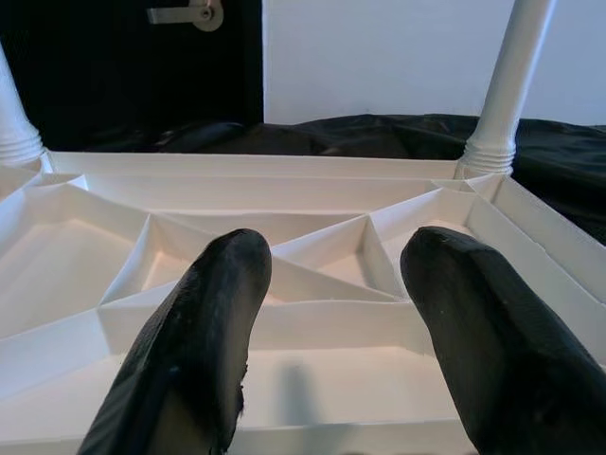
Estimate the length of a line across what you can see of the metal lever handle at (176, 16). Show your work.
Actual span ≈ 11.5 cm
Edge pixels: (148, 16), (223, 16)
Span in the image = 223 − 148 = 75 px
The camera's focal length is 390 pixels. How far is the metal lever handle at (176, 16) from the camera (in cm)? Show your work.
Distance = focal length × actual span / span in the image = 390 × 11.5 / 75 = 59.8 cm
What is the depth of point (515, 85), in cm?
36.2
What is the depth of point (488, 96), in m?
0.378
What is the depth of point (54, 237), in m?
0.277
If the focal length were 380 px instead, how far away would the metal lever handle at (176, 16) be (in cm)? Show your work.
Distance = focal length × actual span / span in the image = 380 × 11.5 / 75 = 58.3 cm
